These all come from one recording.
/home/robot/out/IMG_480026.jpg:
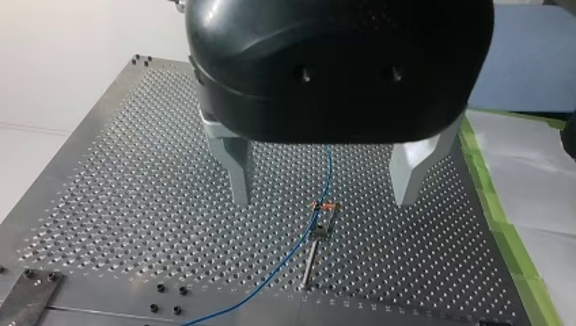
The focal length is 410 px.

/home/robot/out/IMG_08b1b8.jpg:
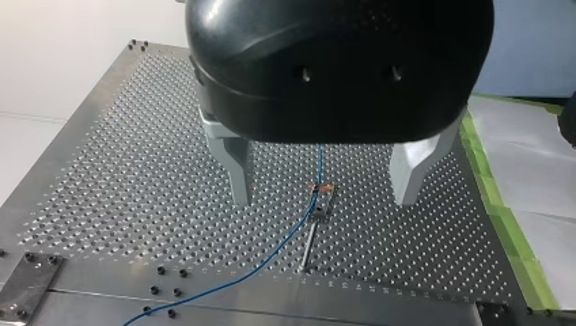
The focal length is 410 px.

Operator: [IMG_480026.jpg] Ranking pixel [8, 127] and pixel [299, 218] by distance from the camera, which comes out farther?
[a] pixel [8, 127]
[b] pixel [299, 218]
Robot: a
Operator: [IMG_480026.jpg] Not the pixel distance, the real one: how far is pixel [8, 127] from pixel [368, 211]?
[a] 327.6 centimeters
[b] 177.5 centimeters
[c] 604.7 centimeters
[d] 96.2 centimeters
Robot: b
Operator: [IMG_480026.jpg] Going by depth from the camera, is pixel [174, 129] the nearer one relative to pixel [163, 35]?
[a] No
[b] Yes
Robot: b
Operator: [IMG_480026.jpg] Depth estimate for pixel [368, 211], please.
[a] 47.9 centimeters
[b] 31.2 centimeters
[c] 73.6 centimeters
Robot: c
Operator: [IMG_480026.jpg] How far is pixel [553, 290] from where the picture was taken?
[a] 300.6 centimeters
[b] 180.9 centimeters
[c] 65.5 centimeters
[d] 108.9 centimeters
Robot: c
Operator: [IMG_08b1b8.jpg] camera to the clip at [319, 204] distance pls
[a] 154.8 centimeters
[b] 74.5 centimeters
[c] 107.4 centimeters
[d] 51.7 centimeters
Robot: d
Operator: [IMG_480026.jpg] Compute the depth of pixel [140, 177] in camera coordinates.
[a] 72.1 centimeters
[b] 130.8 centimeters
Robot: a
